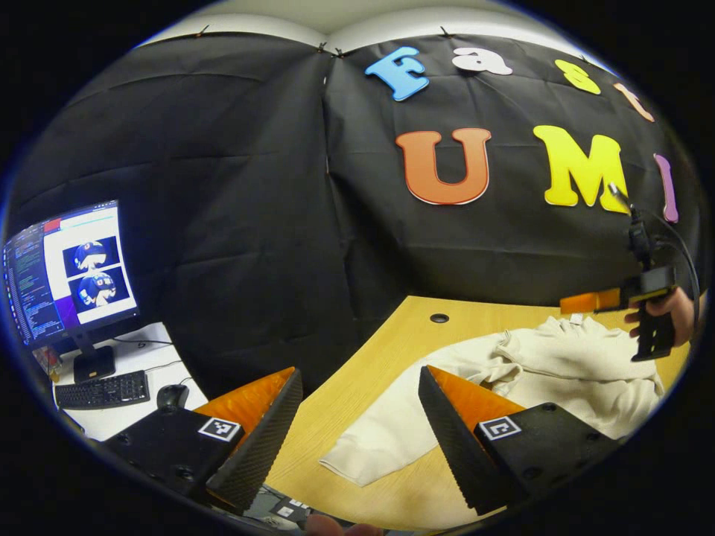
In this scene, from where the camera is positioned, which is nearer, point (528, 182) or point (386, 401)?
point (386, 401)

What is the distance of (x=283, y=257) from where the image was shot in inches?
28.21

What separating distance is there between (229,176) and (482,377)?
0.796 meters

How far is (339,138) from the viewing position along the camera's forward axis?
0.735 metres

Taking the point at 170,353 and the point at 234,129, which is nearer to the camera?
the point at 170,353

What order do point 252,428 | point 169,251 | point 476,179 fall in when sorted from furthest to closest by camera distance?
point 476,179 → point 169,251 → point 252,428

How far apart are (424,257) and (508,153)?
479mm

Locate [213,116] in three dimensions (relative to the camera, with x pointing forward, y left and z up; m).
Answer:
(0.476, 0.442, 0.524)

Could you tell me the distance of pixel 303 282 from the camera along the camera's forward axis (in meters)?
0.768

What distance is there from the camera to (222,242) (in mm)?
596

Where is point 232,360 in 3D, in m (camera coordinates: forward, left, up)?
(0.643, 0.408, -0.338)

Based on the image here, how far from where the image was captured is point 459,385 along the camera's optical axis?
4.25 inches

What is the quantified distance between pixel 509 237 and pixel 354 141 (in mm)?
629

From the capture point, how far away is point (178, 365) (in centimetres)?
36.4

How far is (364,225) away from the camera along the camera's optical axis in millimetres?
827

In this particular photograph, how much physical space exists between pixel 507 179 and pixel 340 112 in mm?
638

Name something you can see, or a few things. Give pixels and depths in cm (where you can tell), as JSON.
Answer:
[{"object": "white desk", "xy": [135, 413]}, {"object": "tabletop", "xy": [366, 350], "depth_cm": 48.1}]

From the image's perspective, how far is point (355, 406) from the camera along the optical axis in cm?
32.2
